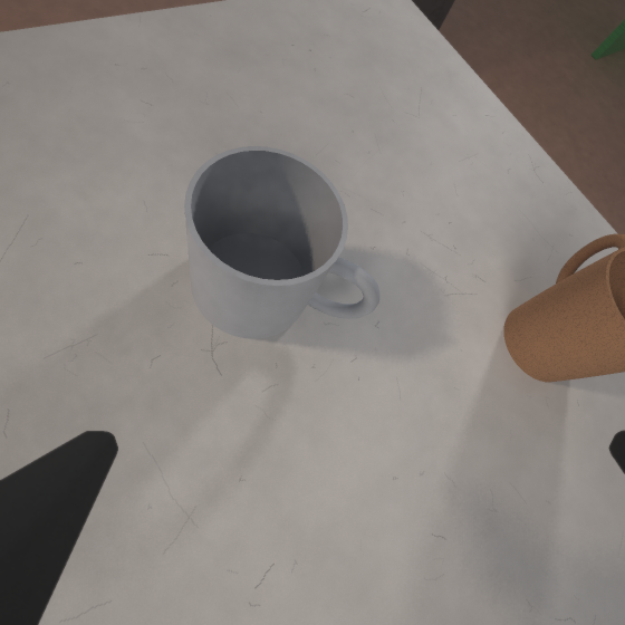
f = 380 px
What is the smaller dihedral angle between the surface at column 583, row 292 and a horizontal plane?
88°
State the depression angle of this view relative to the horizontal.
64°
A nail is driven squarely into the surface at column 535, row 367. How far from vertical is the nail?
85°
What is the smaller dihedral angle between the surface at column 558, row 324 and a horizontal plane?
87°
